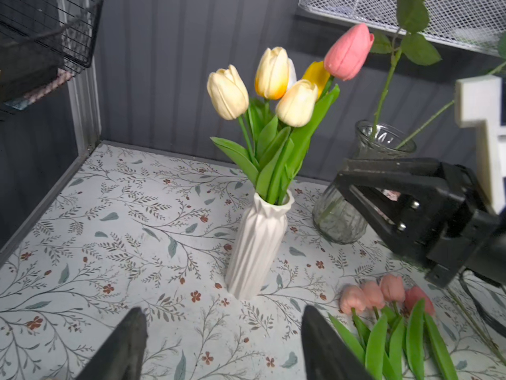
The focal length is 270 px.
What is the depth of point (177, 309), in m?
0.383
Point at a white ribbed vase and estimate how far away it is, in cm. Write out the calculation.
Location: (265, 217)
Edge pixels: (238, 235), (278, 250)
Span in pixels = sqrt((278 - 238)^2 + (250 - 235)^2) = 43 px
True span ≈ 5.5 cm
Depth = focal length * true span / span in pixels = 270 * 5.5 / 43 = 34.5 cm
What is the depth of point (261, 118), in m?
0.294
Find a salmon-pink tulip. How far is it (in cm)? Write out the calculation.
Location: (347, 54)
Edge pixels: (336, 41), (364, 60)
Span in pixels = sqrt((364 - 336)^2 + (60 - 41)^2) = 34 px
True span ≈ 3.0 cm
Depth = focal length * true span / span in pixels = 270 * 3.0 / 34 = 23.8 cm
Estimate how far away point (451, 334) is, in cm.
42.7
